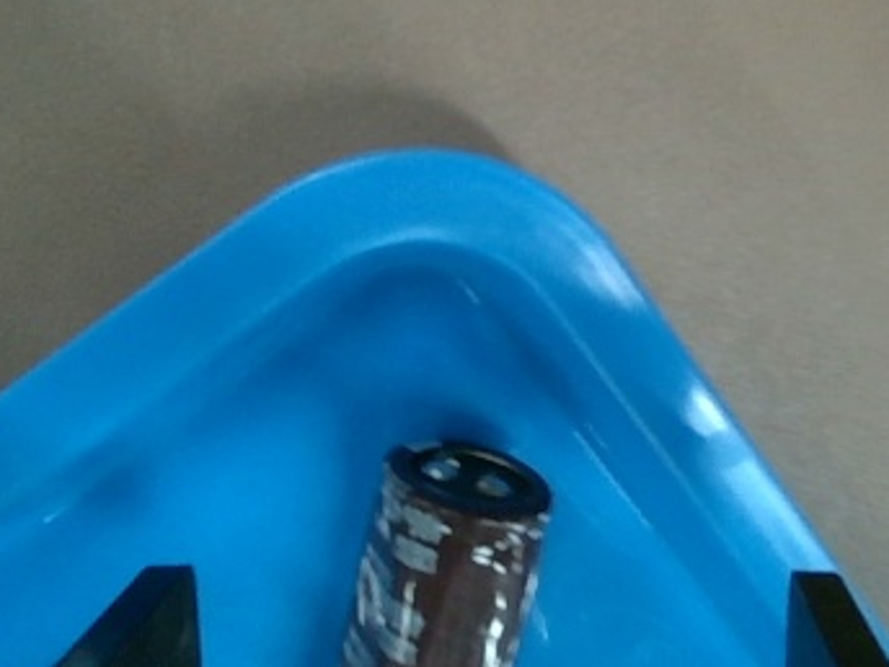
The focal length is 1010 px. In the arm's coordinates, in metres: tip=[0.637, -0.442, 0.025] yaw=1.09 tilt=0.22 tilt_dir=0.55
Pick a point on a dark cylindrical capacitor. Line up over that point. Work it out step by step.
Dark cylindrical capacitor: at (448, 570)
Where the gripper would land: (493, 625)
Error right in the picture ≈ -0.007 m
Error up in the picture ≈ 0.013 m
Picture right, in the arm's axes = (cos(yaw), sin(yaw)) = (cos(1.09), sin(1.09)) = (0.462, 0.887)
Picture up, in the arm's axes = (-sin(yaw), cos(yaw)) = (-0.887, 0.462)
Move = error right * picture right + error up * picture up = -0.007 * (0.462, 0.887) + 0.013 * (-0.887, 0.462) = (-0.015, 0.000) m
Target = tip + move = (0.637, -0.442) + (-0.015, 0.000) = (0.622, -0.442) m
Distance to move = sqrt((-0.015)^2 + 0.000^2) = 0.015 m
Lined up to begin with (within 0.02 m)? 0.015 < 0.02, so yes
